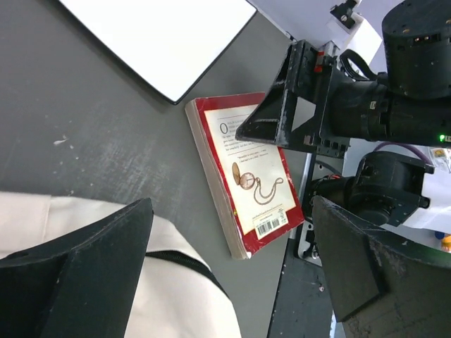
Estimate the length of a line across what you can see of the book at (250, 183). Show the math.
Physical span ≈ 19.6 cm
Edges: (223, 96), (269, 242)
Span in pixels = sqrt((269 - 223)^2 + (242 - 96)^2) = 153 px
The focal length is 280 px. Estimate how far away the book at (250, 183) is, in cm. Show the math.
Distance = focal length * physical span / span in pixels = 280 * 19.6 / 153 = 35.9 cm
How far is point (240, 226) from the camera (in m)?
0.33
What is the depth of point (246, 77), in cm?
40.2
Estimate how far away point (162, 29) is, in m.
0.32
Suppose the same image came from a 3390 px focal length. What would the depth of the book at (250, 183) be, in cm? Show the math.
Distance = focal length * physical span / span in pixels = 3390 * 19.6 / 153 = 434.3 cm
